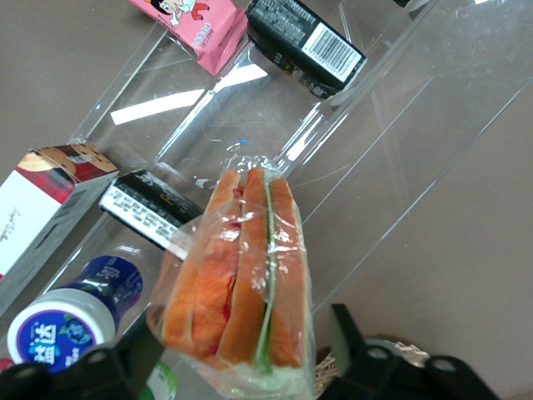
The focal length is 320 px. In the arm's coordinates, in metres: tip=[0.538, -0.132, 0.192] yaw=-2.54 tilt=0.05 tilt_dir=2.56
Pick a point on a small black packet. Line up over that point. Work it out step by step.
Small black packet: at (287, 32)
Where the gripper would land: (249, 310)
Gap right in the image ≈ 0.024 m
Gap up in the image ≈ 0.144 m
Image right, in the arm's axes = (cos(yaw), sin(yaw)) = (cos(-2.54), sin(-2.54)) = (-0.824, -0.566)
Image up, in the arm's axes = (-sin(yaw), cos(yaw)) = (0.566, -0.824)
Move = gap right × image right + gap up × image up = 0.024 × (-0.824, -0.566) + 0.144 × (0.566, -0.824) = (0.062, -0.132) m
Goal = tip + move = (0.538, -0.132) + (0.062, -0.132) = (0.600, -0.264) m
Length of the move = √(0.062² + (-0.132)²) = 0.146 m
Already lined up (within 0.02 m)? 0.146 ≥ 0.02, so no
